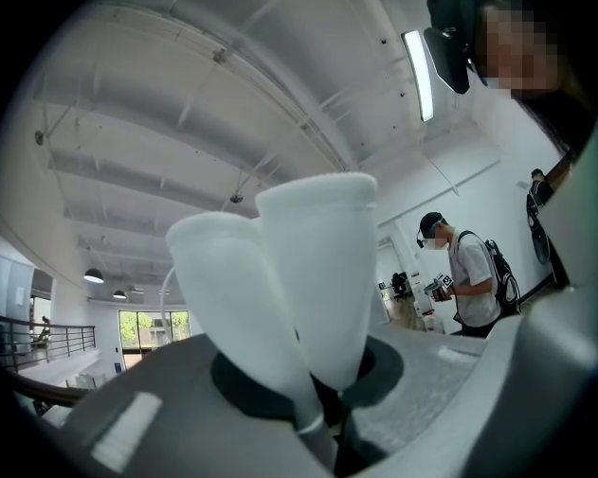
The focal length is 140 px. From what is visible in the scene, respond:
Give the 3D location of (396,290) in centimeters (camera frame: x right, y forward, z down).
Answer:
(407.4, 508.2, 213.1)

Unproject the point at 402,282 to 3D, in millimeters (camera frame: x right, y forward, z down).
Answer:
(4269, 5003, 1794)

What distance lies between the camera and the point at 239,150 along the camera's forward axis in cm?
209.1

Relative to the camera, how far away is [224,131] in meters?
1.727

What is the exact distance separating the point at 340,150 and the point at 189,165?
2686 millimetres

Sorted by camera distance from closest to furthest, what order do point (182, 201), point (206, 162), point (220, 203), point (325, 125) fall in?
point (325, 125), point (206, 162), point (182, 201), point (220, 203)

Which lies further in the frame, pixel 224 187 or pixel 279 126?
pixel 224 187

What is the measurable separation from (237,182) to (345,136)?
2153mm

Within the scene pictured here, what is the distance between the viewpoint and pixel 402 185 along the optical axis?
2.053 meters

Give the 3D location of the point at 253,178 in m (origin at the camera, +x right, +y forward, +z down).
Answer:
(-0.847, 2.493, -1.134)

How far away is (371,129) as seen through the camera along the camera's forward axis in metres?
1.899

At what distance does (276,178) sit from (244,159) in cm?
72.5

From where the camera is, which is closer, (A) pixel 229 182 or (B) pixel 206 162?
(B) pixel 206 162

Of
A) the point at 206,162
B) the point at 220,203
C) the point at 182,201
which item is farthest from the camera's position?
the point at 220,203

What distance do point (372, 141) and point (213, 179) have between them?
3.074 meters

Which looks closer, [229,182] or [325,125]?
[325,125]

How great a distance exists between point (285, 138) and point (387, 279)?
6268 millimetres

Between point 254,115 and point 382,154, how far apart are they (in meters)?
2.341

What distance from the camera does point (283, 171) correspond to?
267.5 cm

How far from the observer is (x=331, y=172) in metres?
2.820

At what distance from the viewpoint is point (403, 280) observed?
16.438 ft

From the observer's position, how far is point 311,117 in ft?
5.219

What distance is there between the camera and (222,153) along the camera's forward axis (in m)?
2.010
